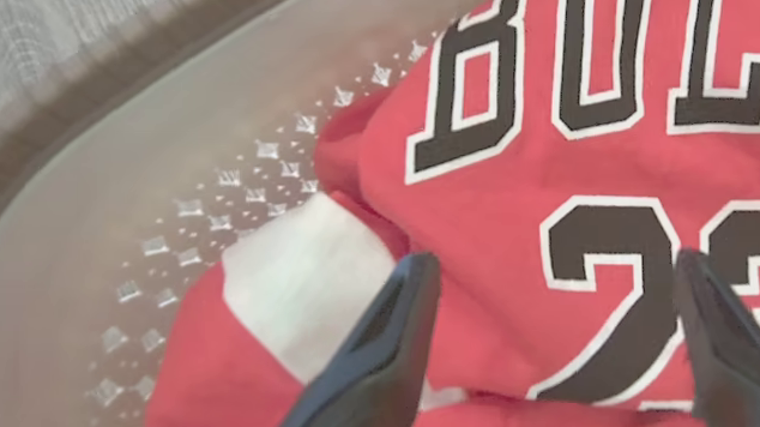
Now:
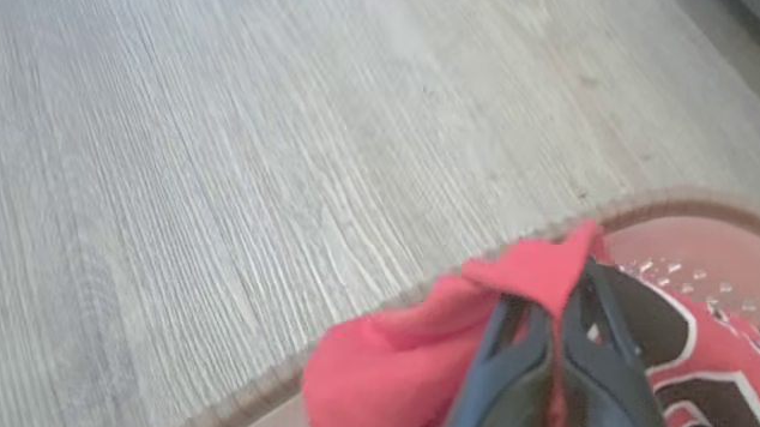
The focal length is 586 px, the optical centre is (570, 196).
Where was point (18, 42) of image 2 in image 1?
out of view
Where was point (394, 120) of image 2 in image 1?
out of view
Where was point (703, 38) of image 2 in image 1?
out of view
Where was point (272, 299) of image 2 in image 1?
hidden
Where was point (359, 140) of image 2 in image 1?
out of view
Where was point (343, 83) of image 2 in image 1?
out of view
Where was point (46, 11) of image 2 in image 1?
out of view
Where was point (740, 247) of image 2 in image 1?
out of view
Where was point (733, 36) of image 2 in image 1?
out of view
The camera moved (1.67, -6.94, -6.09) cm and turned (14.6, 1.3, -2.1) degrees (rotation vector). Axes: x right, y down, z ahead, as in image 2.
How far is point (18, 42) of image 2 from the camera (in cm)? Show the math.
Same point in image 1: out of view, so can't triangulate
Depth by eye ≈ 39.3 cm
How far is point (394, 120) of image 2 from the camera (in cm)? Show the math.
Same point in image 1: out of view, so can't triangulate
Depth by eye ≈ 40.9 cm
